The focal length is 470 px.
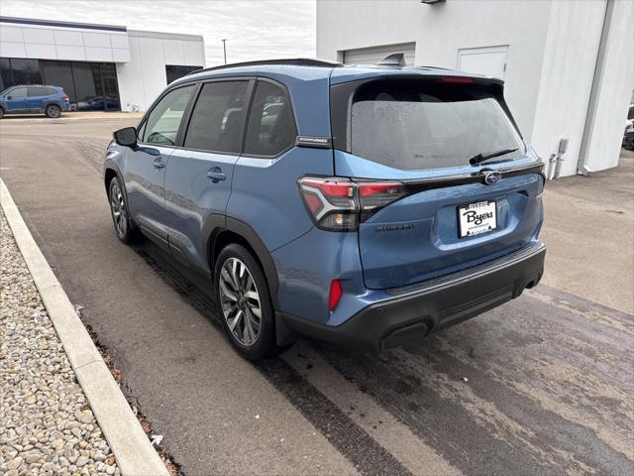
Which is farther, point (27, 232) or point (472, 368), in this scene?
point (27, 232)

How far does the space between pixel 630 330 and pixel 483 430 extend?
6.64 feet

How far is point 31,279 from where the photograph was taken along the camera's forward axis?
4.16 meters

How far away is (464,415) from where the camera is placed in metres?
2.67

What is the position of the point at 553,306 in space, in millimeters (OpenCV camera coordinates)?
(2096, 611, 4141)

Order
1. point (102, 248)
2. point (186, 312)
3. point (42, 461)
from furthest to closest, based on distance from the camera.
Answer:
point (102, 248), point (186, 312), point (42, 461)

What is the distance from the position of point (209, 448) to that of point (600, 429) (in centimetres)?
214

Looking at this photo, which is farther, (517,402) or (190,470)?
(517,402)

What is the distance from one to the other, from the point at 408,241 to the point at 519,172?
3.21ft

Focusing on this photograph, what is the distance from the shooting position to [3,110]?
24.5m

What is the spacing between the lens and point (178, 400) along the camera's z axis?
108 inches

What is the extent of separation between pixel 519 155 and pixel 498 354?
1.40 meters

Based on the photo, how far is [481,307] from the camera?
2717 millimetres

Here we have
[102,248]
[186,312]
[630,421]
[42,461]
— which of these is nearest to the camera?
[42,461]

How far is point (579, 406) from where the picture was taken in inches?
110

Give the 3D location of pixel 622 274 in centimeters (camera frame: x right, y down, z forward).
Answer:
(326, 39, 498)

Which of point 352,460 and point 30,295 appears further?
point 30,295

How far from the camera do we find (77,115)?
29.1 metres

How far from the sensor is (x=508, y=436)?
8.24ft

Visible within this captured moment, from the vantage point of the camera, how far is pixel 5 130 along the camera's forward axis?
1870 centimetres

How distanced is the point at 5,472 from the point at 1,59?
3456 cm

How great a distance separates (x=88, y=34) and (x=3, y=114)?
961 cm

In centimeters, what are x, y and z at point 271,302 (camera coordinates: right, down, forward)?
(-27, 38, 277)
